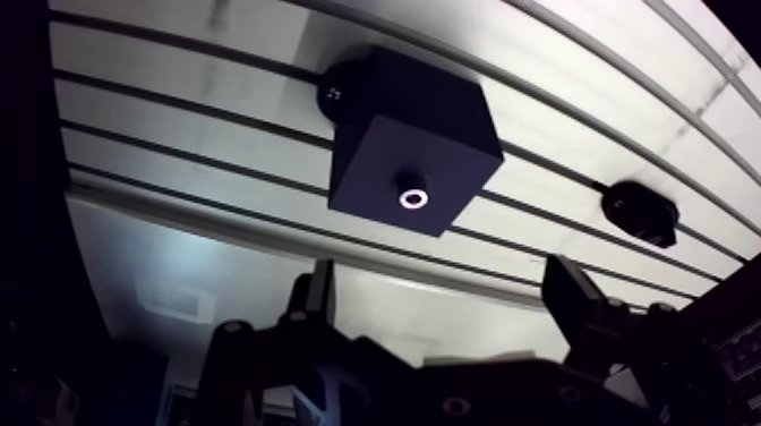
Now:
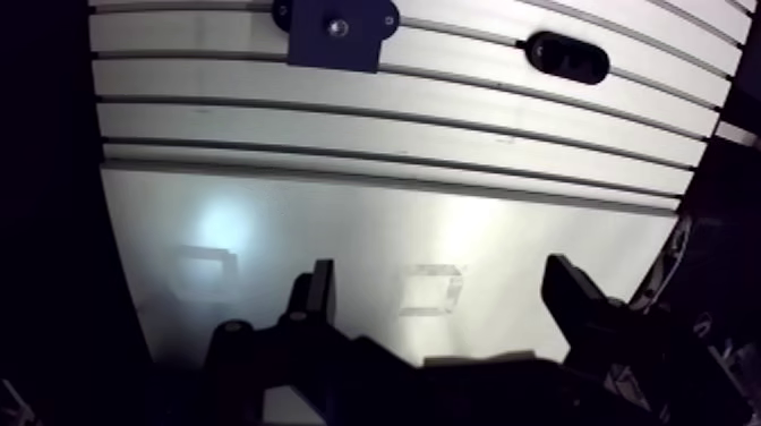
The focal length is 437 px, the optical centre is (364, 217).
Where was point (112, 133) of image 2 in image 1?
[80, 160]
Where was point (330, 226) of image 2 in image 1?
hidden
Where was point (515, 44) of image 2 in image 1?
[596, 186]
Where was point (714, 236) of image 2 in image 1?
hidden
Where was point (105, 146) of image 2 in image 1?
[72, 171]
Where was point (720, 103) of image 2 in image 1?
[749, 258]
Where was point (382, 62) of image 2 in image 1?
hidden
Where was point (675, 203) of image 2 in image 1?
hidden
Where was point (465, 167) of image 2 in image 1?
[485, 271]
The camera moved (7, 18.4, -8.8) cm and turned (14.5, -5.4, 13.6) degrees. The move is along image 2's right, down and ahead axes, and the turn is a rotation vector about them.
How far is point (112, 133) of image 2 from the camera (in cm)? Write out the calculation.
Same point in image 1: (80, 160)
Lens distortion: too large to triangulate
Estimated depth ~ 42.3 cm
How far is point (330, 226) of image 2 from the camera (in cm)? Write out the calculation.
Same point in image 1: hidden, so can't triangulate
Estimated depth ~ 50.5 cm
